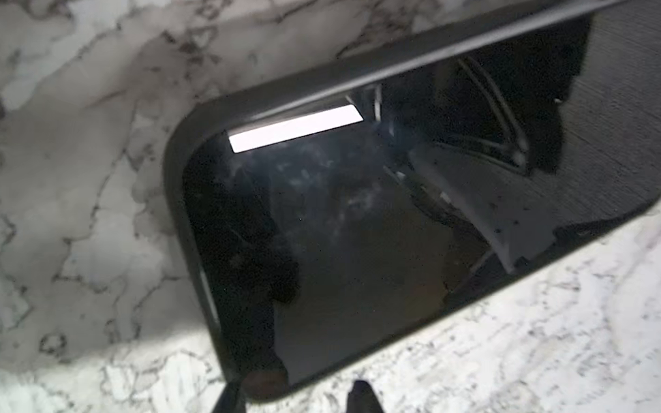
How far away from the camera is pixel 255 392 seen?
0.113m

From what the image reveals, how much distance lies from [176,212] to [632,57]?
0.114m

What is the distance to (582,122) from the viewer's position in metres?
0.120

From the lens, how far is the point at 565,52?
106 mm

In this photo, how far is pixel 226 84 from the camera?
0.089m

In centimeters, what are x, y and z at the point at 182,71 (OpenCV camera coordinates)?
(-2.9, -2.5, 8.4)

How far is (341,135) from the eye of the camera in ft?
0.295

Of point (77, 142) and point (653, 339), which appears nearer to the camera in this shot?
point (77, 142)

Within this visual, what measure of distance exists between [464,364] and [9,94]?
0.150 meters

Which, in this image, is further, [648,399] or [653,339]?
[648,399]

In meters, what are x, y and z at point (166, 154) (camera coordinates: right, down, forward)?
(-0.032, -0.009, 0.085)

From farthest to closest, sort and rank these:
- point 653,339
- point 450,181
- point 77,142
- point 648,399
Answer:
point 648,399 > point 653,339 > point 450,181 > point 77,142

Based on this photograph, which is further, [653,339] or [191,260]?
[653,339]

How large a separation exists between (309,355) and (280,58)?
66mm

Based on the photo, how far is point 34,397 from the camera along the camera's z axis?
0.098 m

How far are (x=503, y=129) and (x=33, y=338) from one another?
11.1 cm

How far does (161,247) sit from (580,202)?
114 millimetres

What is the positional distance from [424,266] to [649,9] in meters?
0.078

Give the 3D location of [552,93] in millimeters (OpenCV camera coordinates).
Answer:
(52, -26, 111)

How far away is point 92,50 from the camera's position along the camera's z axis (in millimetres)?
75

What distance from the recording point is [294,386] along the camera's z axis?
0.389 ft

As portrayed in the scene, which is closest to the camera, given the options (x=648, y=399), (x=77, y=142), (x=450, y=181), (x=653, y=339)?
(x=77, y=142)

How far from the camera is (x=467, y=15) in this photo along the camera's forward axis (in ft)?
0.355
